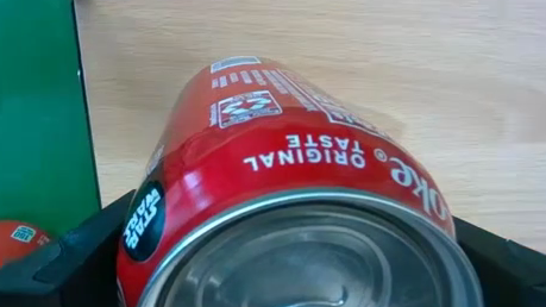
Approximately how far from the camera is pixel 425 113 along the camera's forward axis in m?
0.20

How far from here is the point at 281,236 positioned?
0.209 ft

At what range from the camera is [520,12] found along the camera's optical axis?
19.0 cm

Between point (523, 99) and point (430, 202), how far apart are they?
17.6 cm

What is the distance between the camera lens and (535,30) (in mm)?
194

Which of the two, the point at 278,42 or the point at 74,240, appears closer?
the point at 74,240

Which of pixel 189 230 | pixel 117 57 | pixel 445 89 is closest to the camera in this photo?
pixel 189 230

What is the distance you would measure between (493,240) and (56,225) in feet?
0.77

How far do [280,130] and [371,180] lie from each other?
0.02m

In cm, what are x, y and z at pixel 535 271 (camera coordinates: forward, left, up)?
(6.9, -4.3, -2.0)

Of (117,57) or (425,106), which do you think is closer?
(117,57)

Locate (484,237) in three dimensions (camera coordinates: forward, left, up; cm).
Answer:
(8.2, -4.2, -1.7)

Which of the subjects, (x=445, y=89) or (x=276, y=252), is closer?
(x=276, y=252)

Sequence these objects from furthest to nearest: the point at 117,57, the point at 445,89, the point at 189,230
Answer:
the point at 445,89 > the point at 117,57 > the point at 189,230

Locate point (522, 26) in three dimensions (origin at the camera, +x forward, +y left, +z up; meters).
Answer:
(0.193, -0.118, 0.061)

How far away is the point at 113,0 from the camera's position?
151 millimetres

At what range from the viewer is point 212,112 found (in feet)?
0.29

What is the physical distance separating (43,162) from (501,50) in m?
0.25

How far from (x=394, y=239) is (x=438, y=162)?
163 mm

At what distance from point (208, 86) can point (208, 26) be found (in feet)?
0.18

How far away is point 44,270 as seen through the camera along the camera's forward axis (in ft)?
0.19

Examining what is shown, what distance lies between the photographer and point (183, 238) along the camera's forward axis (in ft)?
0.19

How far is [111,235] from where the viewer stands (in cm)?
7.4
